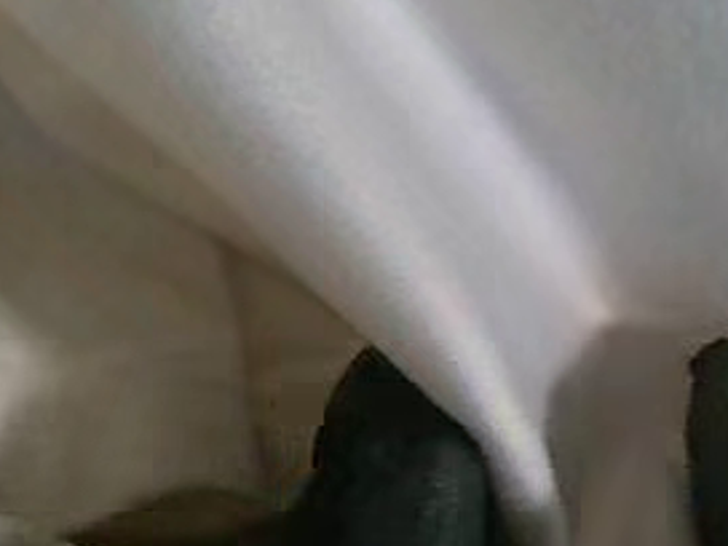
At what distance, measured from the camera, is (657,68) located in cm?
8.6

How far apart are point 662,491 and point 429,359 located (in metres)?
0.02

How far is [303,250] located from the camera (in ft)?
0.25

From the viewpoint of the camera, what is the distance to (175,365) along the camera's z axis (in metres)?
0.10

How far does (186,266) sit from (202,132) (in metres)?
0.03

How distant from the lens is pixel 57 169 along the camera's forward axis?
0.320ft

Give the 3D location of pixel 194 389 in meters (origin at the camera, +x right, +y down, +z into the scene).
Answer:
(-0.014, 0.010, 0.093)

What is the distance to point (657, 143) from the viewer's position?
89 millimetres

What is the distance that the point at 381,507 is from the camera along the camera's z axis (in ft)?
0.22

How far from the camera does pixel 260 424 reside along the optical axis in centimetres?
9.2

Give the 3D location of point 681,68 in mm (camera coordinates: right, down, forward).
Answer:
(25, -16, 85)

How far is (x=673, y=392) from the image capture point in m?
0.09

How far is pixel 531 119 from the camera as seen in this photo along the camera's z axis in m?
0.09

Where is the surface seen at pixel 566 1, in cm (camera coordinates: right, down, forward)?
(1.6, -2.1, 8.4)

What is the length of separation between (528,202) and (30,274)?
1.68 inches

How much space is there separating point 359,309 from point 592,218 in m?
0.03
